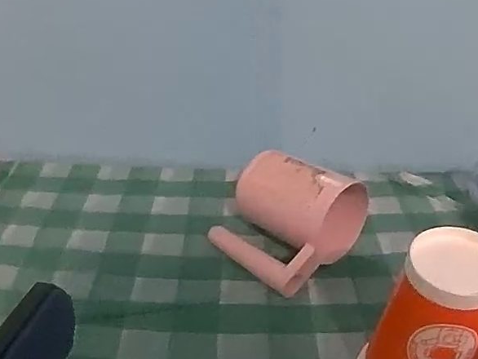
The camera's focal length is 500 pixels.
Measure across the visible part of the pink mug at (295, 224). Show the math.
True span: about 10.9 cm
Edges: (236, 191), (346, 252)
Apparent span = sqrt((346 - 236)^2 + (252 - 191)^2) = 126 px
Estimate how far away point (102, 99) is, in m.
0.51
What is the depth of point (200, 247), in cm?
42.5
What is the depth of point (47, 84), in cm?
50.1
